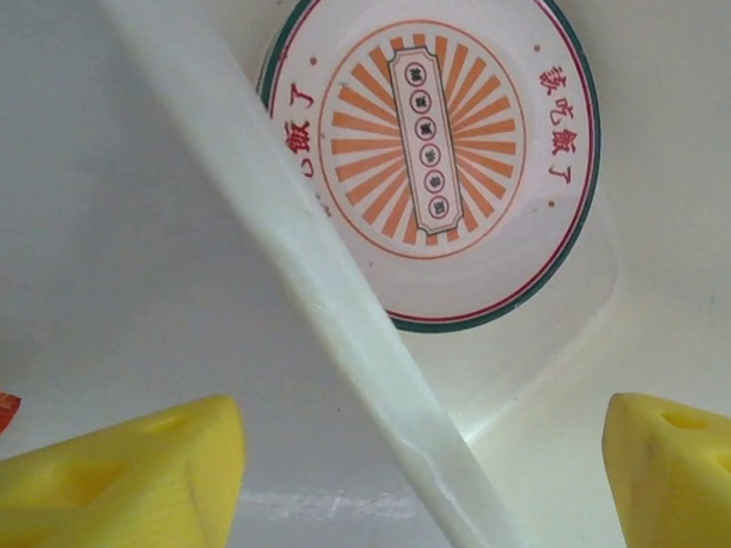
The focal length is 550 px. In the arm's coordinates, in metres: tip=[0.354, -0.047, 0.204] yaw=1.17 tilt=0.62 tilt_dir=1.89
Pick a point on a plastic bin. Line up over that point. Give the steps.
Plastic bin: at (301, 260)
Going straight down, the gripper lands at: (400, 404)
Error right in the image ~ -0.018 m
Error up in the image ~ 0.028 m
Image right, in the arm's axes = (cos(yaw), sin(yaw)) = (cos(1.17), sin(1.17)) = (0.390, 0.921)
Image up, in the arm's axes = (-sin(yaw), cos(yaw)) = (-0.921, 0.390)
Move = error right * image right + error up * image up = -0.018 * (0.390, 0.921) + 0.028 * (-0.921, 0.390) = (-0.033, -0.006) m
Goal = tip + move = (0.354, -0.047) + (-0.033, -0.006) = (0.321, -0.053) m
Distance to move = sqrt((-0.033)**2 + (-0.006)**2) = 0.034 m
Lined up already (within 0.02 m)? 0.034 >= 0.02, so no
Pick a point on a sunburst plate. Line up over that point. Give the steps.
Sunburst plate: at (442, 134)
Going straight down, the gripper lands at: (400, 404)
Error right in the image ~ 0.093 m
Error up in the image ~ 0.065 m
Image right, in the arm's axes = (cos(yaw), sin(yaw)) = (cos(1.17), sin(1.17)) = (0.390, 0.921)
Image up, in the arm's axes = (-sin(yaw), cos(yaw)) = (-0.921, 0.390)
Move = error right * image right + error up * image up = 0.093 * (0.390, 0.921) + 0.065 * (-0.921, 0.390) = (-0.024, 0.111) m
Goal = tip + move = (0.354, -0.047) + (-0.024, 0.111) = (0.330, 0.064) m
Distance to move = sqrt((-0.024)**2 + 0.111**2) = 0.114 m
Lined up already (within 0.02 m)? 0.114 >= 0.02, so no
